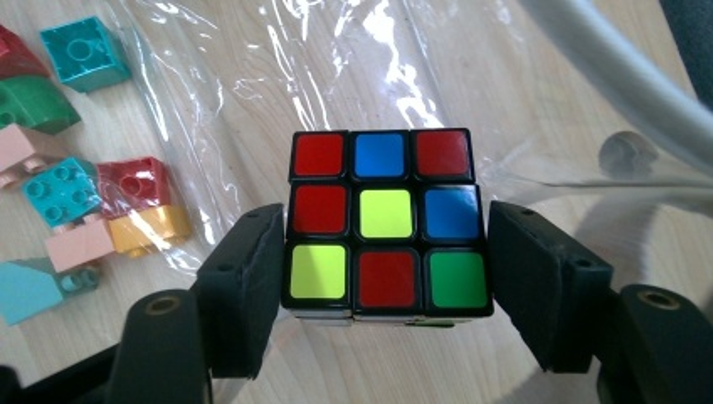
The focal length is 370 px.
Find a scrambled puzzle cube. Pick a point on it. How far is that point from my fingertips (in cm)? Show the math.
Where the fingertips would meet: at (384, 223), depth ≈ 11.2 cm
Scrambled puzzle cube: at (387, 216), depth ≈ 10.1 cm
Forward = object depth − fingertip depth = 10.1 − 11.2 = -1.1 cm
Right of the fingertips ≈ 0.0 cm
Down from the fingertips ≈ -0.3 cm
Straight-line distance = √(forward² + right² + down²) = √((-1.1)² + 0.0² + (-0.3)²) = 1.1 cm
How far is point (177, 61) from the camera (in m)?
0.240
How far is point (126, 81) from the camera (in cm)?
23.5
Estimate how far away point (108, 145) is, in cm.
23.1
